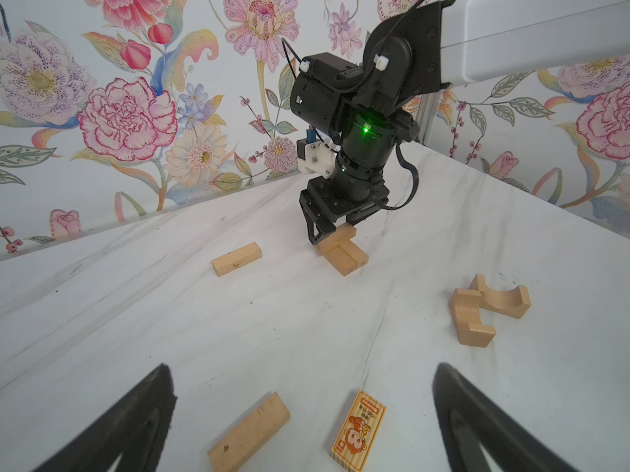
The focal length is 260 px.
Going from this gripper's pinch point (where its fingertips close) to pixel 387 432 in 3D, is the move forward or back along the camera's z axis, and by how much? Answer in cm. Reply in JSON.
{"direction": "forward", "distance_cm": 17.1}

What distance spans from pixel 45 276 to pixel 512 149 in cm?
97.2

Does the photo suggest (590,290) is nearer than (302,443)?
No

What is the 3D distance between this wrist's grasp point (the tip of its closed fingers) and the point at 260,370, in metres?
0.237

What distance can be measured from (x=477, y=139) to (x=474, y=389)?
80.4cm

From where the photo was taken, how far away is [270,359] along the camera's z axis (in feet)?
1.031

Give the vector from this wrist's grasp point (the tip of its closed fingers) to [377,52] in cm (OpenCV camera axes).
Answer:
(5.7, -19.4, 12.9)

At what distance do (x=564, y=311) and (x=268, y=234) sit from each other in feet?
1.450

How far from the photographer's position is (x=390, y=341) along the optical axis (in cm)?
33.5

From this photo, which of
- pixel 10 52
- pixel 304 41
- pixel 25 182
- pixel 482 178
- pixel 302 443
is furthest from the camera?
pixel 482 178

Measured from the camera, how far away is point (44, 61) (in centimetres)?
36.7

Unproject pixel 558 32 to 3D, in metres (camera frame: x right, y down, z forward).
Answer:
(0.158, -0.124, 0.177)

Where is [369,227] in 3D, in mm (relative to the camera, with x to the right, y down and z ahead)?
(100, -15, 497)

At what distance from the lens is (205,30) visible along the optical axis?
0.454m

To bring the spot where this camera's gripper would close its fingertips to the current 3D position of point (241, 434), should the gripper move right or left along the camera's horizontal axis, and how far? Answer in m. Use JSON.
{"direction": "left", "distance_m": 0.064}

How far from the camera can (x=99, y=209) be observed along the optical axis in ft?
1.640

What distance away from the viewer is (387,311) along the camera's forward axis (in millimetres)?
365

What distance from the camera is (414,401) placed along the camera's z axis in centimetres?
28.6

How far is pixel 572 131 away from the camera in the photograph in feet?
1.843

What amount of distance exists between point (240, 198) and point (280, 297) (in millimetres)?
264

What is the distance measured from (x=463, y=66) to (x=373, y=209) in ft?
0.605

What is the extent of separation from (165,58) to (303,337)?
48.8 centimetres

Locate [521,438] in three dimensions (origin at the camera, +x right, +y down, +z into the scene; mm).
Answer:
(49, 45, 66)

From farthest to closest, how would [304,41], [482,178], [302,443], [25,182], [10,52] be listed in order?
[482,178] > [304,41] > [25,182] > [10,52] > [302,443]

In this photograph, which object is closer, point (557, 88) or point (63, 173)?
point (63, 173)

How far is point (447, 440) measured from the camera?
0.294 feet

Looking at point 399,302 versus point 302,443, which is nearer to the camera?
point 302,443
